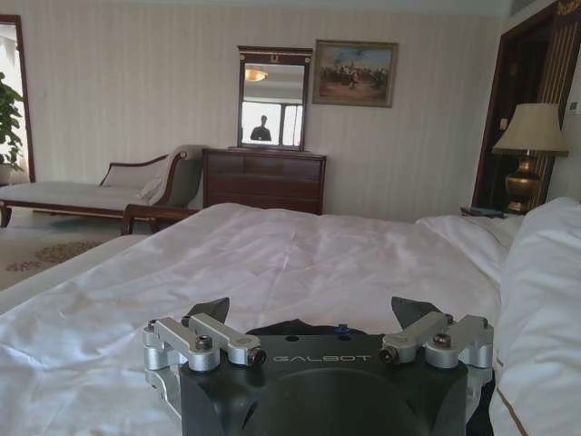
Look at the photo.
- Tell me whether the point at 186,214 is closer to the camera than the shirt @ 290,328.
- no
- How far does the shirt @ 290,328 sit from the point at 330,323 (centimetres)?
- 8.8 centimetres
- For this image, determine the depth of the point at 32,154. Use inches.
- 156.3 inches
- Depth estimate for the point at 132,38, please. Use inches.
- 143.1 inches
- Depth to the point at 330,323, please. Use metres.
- 0.719 metres
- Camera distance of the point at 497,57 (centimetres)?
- 337.2 centimetres
